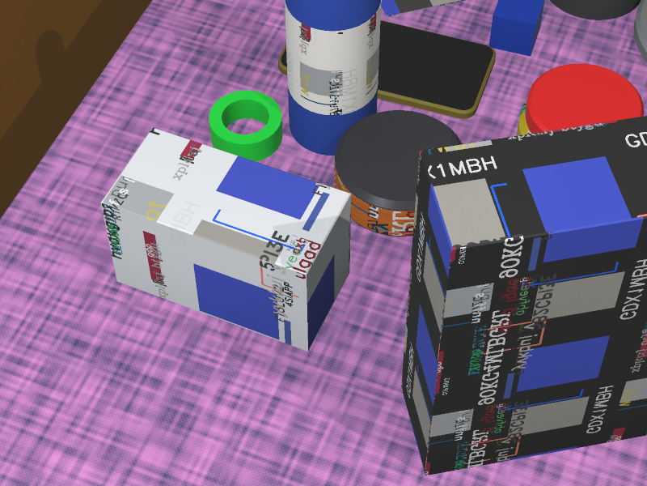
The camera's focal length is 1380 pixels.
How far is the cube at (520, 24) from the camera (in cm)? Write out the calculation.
True size: about 3.3 cm
Endpoints: (492, 20), (539, 28)
Size in the image = sqrt((539 - 492)^2 + (28 - 20)^2) = 48 px
Depth = focal length * true size / size in the image = 1380 * 3.3 / 48 = 94.9 cm
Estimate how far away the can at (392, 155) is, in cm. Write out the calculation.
True size: about 8.5 cm
Endpoints: (357, 222), (416, 112)
Size in the image = sqrt((416 - 357)^2 + (222 - 112)^2) = 125 px
Depth = focal length * true size / size in the image = 1380 * 8.5 / 125 = 93.8 cm
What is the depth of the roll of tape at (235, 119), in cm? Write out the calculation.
True size: about 5.1 cm
Endpoints: (210, 111), (281, 134)
Size in the image = sqrt((281 - 210)^2 + (134 - 111)^2) = 75 px
Depth = focal length * true size / size in the image = 1380 * 5.1 / 75 = 93.8 cm
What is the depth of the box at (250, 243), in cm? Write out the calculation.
True size: about 15.6 cm
Endpoints: (108, 191), (345, 278)
Size in the image = sqrt((345 - 108)^2 + (278 - 191)^2) = 252 px
Depth = focal length * true size / size in the image = 1380 * 15.6 / 252 = 85.4 cm
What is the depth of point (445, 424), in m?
0.742
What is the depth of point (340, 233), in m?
0.817
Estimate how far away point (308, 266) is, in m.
0.777
